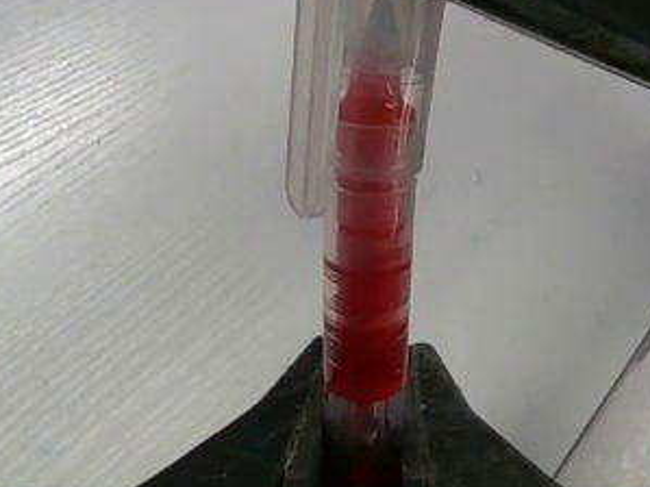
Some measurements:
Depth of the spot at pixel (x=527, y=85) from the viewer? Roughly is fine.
52 centimetres
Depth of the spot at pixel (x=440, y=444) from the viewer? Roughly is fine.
9 centimetres
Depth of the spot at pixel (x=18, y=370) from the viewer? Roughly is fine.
33 centimetres
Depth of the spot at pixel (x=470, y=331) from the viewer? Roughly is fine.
44 centimetres
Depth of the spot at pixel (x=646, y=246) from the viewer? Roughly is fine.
53 centimetres
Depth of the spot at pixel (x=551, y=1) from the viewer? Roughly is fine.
7 centimetres
